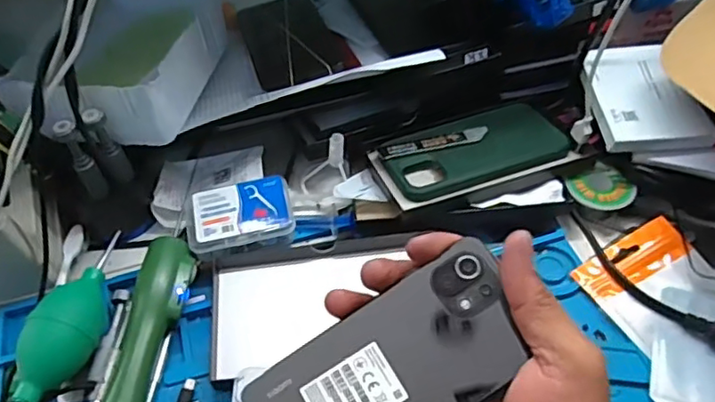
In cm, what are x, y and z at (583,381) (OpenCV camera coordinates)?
(10.2, 8.2, 27.5)

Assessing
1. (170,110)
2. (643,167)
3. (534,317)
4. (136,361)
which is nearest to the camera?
(534,317)

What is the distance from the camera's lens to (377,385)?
310 millimetres

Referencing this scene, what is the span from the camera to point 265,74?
1.683 ft

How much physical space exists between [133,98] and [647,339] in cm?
40.5

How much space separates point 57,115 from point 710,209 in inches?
20.11

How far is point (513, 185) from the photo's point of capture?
0.490 metres

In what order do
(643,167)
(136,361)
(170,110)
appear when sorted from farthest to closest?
(643,167), (170,110), (136,361)

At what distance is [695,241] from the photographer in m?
0.461

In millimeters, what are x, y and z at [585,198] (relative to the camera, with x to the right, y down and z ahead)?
(183, -2, 489)

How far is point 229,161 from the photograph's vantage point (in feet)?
1.699

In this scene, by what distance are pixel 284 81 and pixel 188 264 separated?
0.177 meters

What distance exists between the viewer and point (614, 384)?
0.416m

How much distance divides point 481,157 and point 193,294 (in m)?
0.260

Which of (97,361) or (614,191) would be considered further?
(614,191)

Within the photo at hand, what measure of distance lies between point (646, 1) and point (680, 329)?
10.90 inches

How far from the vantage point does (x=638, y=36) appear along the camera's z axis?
56.9 centimetres

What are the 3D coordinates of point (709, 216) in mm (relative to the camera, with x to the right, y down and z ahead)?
(281, 12, 492)

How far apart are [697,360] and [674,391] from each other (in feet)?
0.100

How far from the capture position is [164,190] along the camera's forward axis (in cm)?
50.7

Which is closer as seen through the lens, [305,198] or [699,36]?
[699,36]

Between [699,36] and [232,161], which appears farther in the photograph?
[232,161]

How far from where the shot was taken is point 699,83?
16.63 inches
